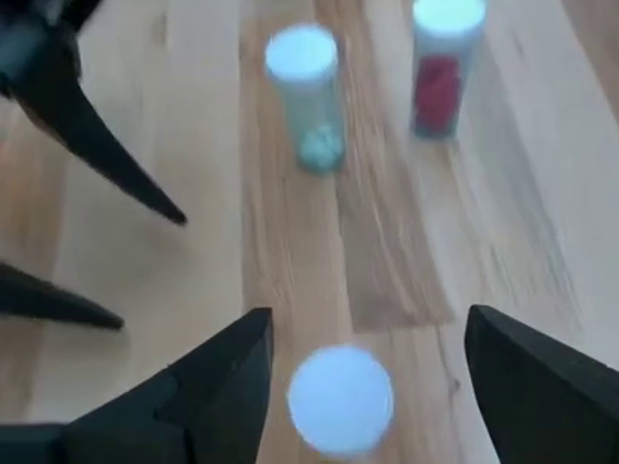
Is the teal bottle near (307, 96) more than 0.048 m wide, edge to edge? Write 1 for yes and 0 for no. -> 0
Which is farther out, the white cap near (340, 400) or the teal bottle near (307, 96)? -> the teal bottle
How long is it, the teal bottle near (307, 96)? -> 0.064 m
